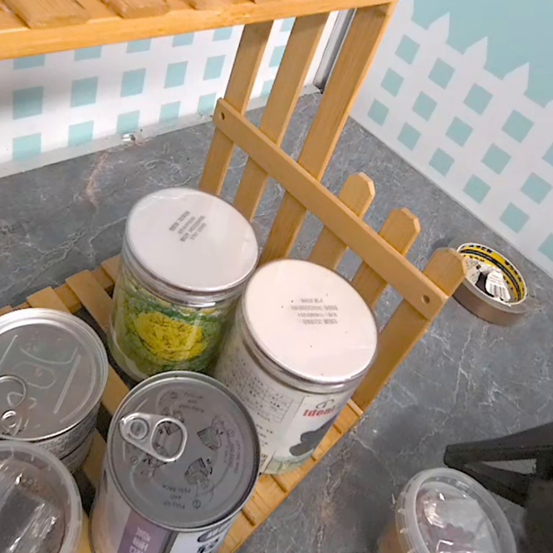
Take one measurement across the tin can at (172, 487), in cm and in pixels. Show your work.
Real size ≈ 6.5 cm
Opposite edges: (105, 452), (234, 520)
Apparent size = √((234 − 105)² + (520 − 452)²) = 146 px
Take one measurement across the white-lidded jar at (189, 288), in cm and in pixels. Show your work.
Real size ≈ 7.2 cm
Opposite edges: (119, 277), (237, 297)
Apparent size = √((237 − 119)² + (297 − 277)²) = 120 px
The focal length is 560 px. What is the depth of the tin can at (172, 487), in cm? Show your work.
Depth = focal length × real size ÷ apparent size = 560 × 6.5 ÷ 146 = 24.9 cm
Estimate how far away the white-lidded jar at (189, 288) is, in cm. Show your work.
Depth = focal length × real size ÷ apparent size = 560 × 7.2 ÷ 120 = 33.6 cm
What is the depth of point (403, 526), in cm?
32.0
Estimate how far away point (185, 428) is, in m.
0.28
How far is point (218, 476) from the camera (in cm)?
26.3
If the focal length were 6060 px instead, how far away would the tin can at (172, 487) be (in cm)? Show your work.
Depth = focal length × real size ÷ apparent size = 6060 × 6.5 ÷ 146 = 269.8 cm
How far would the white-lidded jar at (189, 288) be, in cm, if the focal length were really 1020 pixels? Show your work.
Depth = focal length × real size ÷ apparent size = 1020 × 7.2 ÷ 120 = 61.2 cm
